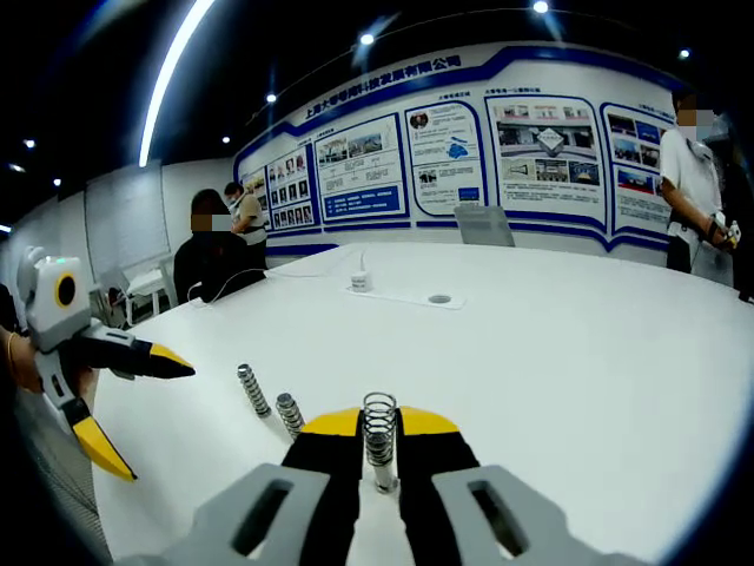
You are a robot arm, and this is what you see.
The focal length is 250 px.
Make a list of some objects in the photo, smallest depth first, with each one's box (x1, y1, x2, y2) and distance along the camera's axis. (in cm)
white power adapter: [351, 270, 373, 292], 50.8 cm
gray office chair: [454, 204, 515, 246], 132.0 cm

